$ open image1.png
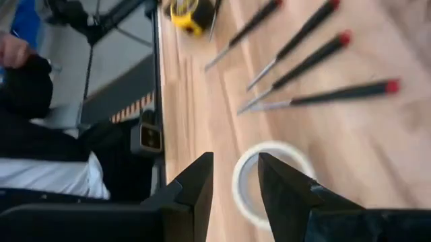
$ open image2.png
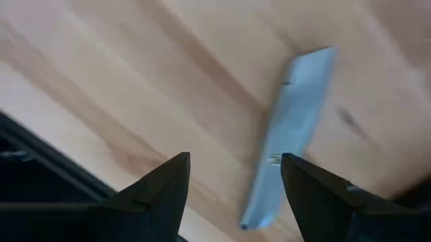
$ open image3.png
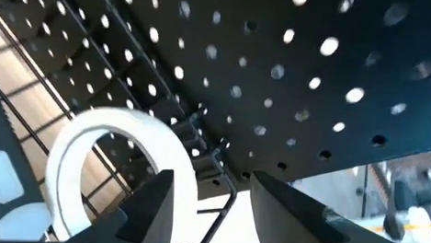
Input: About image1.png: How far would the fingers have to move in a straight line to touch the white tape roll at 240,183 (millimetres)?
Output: 182 mm
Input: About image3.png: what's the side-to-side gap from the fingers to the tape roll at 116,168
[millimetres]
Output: 74 mm to the left
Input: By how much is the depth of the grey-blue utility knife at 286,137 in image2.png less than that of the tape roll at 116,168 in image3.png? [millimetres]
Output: 115 mm
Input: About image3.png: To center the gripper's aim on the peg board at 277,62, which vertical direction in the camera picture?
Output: up
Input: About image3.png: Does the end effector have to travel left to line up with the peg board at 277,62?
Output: no
